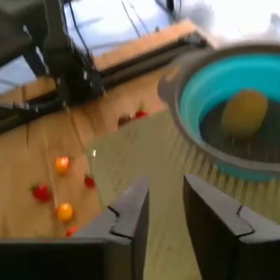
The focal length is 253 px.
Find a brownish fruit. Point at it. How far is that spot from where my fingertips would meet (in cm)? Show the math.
Where the fingertips would meet: pixel (170, 182), depth ~ 10.9 cm
Brownish fruit: pixel (244, 113), depth ~ 30.8 cm
Forward = object depth - fingertip depth = 30.8 - 10.9 = 19.9 cm
Right of the fingertips ~ 11.0 cm
Down from the fingertips ~ -5.1 cm
Total distance = sqrt(forward**2 + right**2 + down**2) = sqrt(19.9**2 + 11.0**2 + (-5.1)**2) = 23.3 cm
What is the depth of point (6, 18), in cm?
81.1
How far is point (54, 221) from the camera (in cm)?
48.2
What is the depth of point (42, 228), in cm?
47.7
